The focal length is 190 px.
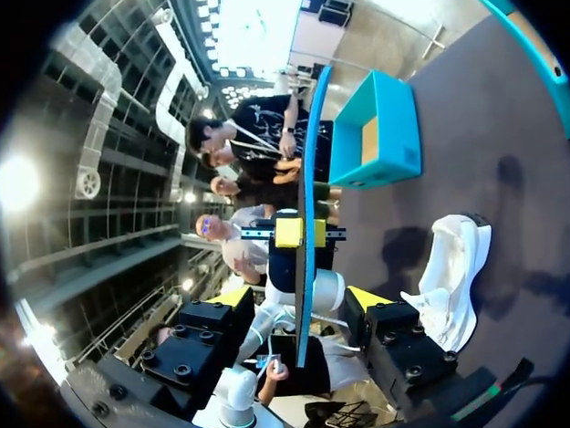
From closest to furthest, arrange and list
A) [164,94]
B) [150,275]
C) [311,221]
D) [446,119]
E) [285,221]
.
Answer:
[311,221] → [285,221] → [446,119] → [164,94] → [150,275]

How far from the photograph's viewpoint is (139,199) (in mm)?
4175

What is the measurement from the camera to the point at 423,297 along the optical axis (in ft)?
0.619

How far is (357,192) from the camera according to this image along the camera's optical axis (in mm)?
777

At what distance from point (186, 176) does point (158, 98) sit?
307.4 centimetres

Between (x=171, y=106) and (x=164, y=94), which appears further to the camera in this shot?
(x=171, y=106)

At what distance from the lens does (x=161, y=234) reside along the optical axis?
5209 mm

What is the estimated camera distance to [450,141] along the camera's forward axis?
284 mm

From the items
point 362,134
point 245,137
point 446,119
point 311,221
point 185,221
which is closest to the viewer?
point 311,221

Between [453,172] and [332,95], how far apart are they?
4.863 meters

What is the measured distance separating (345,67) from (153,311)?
26.335 feet

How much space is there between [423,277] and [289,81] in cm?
721.5

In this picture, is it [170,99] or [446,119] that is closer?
[446,119]

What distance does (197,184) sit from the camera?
6.307 m

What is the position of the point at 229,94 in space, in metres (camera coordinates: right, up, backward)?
(-2.160, 4.451, -5.983)

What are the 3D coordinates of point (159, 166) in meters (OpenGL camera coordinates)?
(-3.726, 1.395, -4.660)

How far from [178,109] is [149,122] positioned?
3.758 ft

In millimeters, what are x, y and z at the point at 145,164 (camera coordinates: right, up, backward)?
(-3794, 1331, -4067)

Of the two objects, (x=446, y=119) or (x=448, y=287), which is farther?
(x=446, y=119)

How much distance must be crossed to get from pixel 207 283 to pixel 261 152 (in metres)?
6.768

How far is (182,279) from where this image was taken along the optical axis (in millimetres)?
5874

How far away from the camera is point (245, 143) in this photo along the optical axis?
103.2 centimetres

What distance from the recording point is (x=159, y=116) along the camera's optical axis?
144.95 inches
